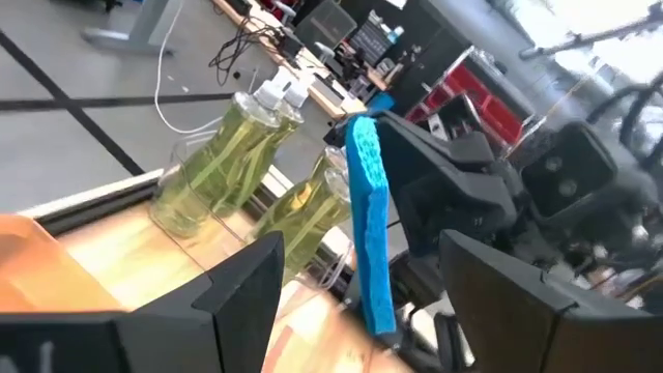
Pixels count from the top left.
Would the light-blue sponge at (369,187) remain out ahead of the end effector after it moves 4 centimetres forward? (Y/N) N.
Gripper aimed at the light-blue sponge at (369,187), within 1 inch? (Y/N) Y.
